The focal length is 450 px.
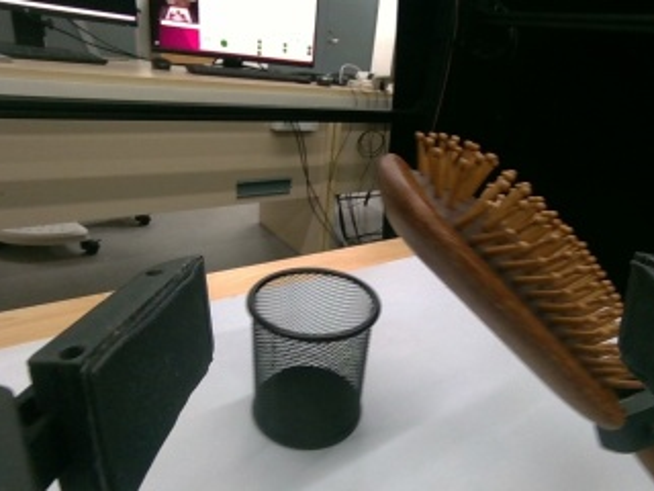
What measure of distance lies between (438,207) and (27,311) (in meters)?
0.47

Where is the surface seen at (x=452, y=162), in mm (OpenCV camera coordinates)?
(42, -28, 145)

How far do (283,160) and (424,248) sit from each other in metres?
1.55

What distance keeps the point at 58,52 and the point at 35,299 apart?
2.625ft

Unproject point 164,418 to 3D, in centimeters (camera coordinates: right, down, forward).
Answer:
(-2.7, 2.9, 7.8)

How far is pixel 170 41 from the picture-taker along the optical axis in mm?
1612

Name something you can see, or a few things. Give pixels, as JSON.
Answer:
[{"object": "black mesh cup", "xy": [311, 352]}]

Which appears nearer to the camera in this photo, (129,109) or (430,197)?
(430,197)

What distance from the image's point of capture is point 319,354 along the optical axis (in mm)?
277

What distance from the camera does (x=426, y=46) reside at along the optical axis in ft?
4.61

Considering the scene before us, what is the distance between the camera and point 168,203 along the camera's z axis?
4.930ft

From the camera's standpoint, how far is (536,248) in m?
0.14

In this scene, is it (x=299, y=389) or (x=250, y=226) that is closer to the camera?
(x=299, y=389)

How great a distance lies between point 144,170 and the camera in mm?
1416

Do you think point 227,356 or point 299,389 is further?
point 227,356

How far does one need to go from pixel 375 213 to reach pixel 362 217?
98mm

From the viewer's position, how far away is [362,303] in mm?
318

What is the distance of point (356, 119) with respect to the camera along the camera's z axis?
136.8cm
